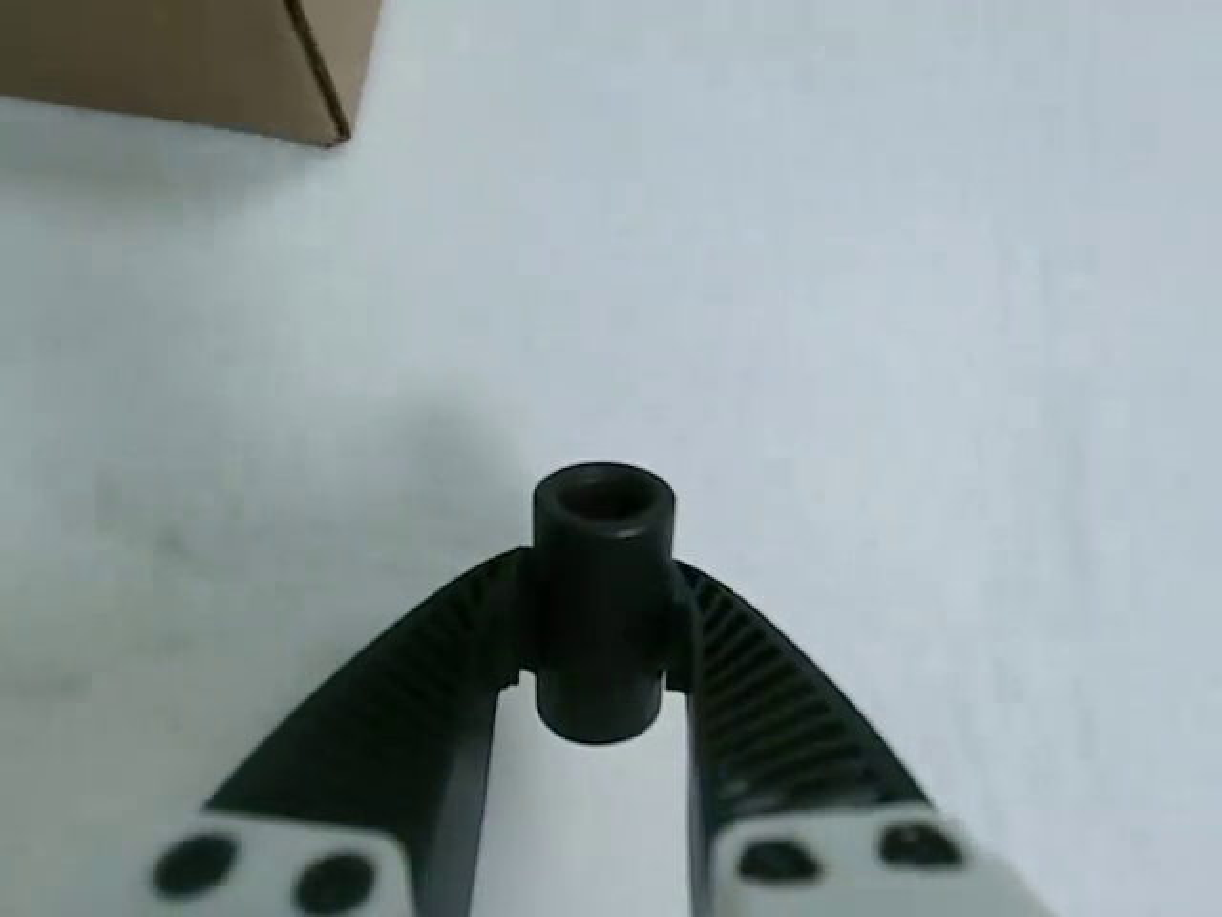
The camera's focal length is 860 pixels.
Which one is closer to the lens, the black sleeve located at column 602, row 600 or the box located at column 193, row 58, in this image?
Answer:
The black sleeve.
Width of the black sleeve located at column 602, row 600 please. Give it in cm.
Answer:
~2.2 centimeters.
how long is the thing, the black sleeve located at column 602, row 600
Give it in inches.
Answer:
~1.7 inches.
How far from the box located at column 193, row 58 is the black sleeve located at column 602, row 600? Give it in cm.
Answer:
~13.7 centimeters.
